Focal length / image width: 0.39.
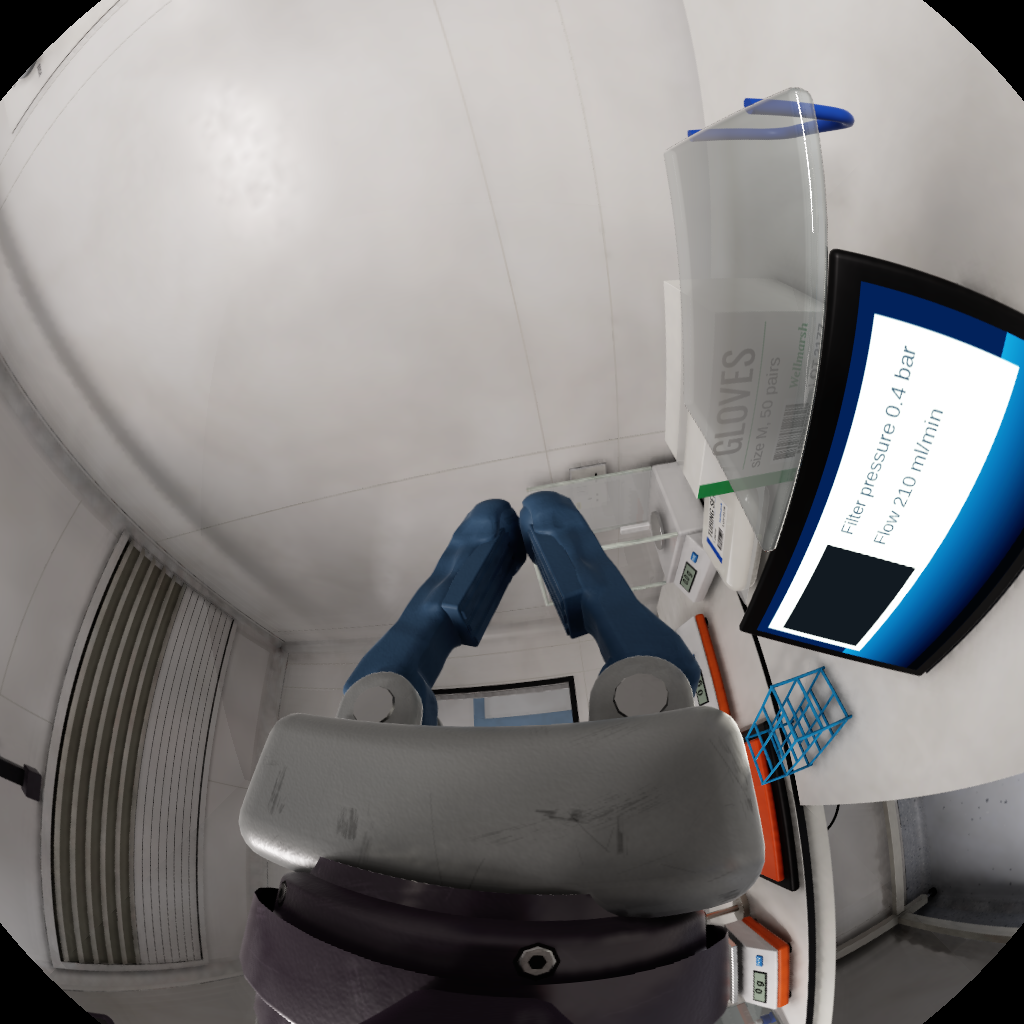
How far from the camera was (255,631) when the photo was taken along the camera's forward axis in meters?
1.511

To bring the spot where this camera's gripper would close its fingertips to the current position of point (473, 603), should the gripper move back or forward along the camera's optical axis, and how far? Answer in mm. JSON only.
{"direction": "back", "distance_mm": 30}

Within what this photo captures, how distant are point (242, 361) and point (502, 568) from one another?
78.2cm

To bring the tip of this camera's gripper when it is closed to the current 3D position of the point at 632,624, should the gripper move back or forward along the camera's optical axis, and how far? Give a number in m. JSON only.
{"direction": "back", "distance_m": 0.049}

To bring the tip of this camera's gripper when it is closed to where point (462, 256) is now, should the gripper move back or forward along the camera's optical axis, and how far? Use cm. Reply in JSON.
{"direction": "forward", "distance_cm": 39.9}

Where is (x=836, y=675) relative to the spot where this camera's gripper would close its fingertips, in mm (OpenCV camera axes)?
(390, 195, 214)

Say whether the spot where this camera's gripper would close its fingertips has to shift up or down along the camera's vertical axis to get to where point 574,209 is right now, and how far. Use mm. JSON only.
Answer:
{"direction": "up", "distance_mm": 457}

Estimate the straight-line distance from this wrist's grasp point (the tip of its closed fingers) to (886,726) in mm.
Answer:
452

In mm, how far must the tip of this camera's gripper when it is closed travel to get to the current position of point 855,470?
185

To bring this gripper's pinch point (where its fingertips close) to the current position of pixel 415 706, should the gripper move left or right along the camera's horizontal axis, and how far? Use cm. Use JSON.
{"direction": "left", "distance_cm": 2.2}

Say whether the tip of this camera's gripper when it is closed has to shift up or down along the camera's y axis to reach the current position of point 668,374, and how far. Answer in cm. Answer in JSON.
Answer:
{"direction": "up", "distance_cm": 16.8}

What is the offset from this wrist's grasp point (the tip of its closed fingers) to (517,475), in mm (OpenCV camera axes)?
(9, -86, 773)

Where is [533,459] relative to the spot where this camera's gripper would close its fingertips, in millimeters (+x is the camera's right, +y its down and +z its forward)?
(43, -118, 738)

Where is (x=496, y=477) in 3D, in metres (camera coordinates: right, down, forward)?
(-0.035, -0.078, 0.897)

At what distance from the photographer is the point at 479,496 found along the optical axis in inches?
37.07

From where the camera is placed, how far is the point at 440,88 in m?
0.308

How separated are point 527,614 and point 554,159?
4.487 ft

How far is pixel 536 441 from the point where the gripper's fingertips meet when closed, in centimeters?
71.7

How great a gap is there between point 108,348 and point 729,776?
3.602ft

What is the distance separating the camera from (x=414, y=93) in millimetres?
310
